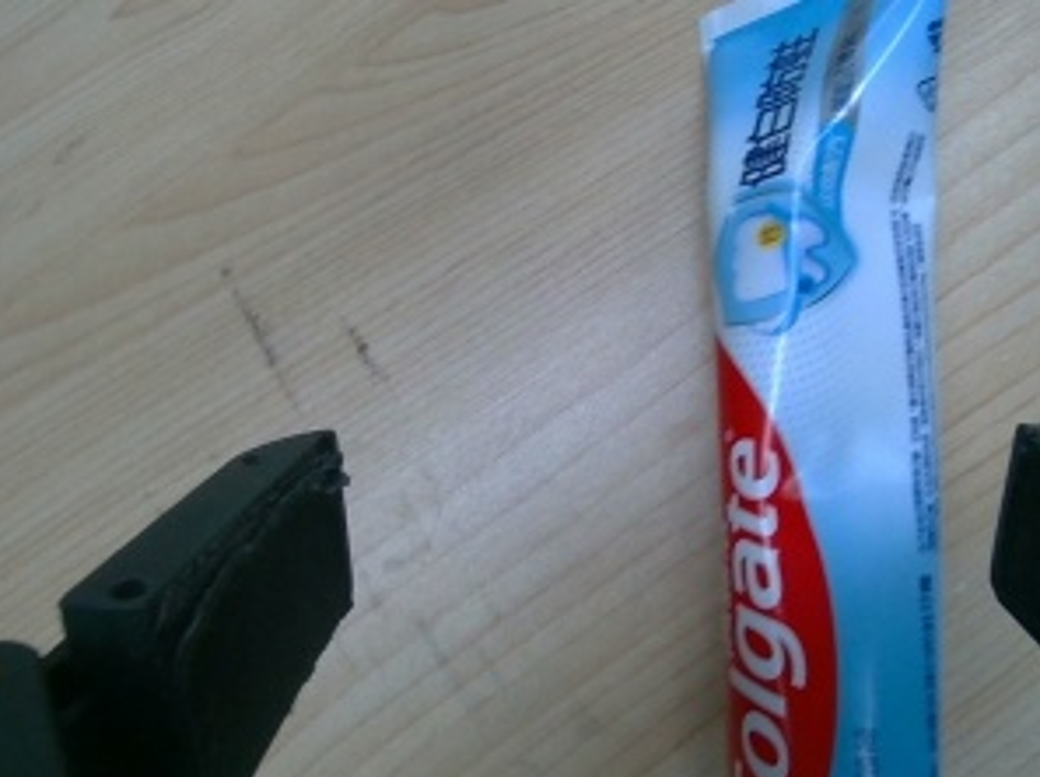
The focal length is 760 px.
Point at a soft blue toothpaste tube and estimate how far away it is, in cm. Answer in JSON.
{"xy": [821, 68], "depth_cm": 15.2}
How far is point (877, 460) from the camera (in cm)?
14.0
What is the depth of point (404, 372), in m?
0.183
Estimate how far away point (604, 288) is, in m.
0.180
